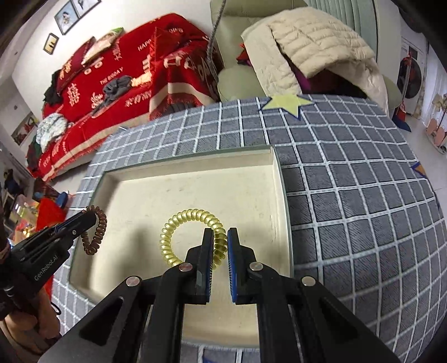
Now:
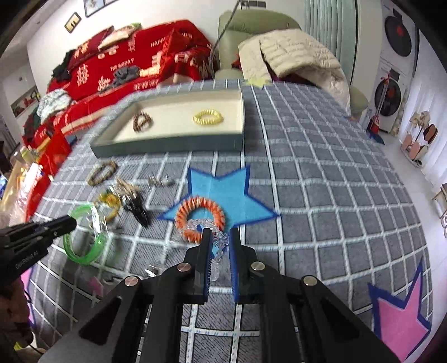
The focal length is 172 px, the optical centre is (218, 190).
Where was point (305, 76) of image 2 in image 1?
[338, 71]
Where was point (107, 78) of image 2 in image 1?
[99, 94]
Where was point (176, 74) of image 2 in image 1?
[170, 83]
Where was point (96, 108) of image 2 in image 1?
[91, 133]
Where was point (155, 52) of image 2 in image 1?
[144, 56]
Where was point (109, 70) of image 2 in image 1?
[100, 84]
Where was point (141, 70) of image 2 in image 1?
[133, 80]
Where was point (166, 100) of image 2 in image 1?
[148, 172]
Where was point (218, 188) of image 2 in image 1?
out of view
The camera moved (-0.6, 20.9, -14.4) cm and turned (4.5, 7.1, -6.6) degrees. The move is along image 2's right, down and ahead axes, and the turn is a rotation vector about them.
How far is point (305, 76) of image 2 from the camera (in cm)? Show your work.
Same point in image 1: (338, 71)
Lens distortion: too large to triangulate
Estimated depth ≈ 59.2 cm
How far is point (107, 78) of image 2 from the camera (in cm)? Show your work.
Same point in image 1: (99, 94)
Lens distortion: too large to triangulate
Estimated depth ≈ 125.4 cm
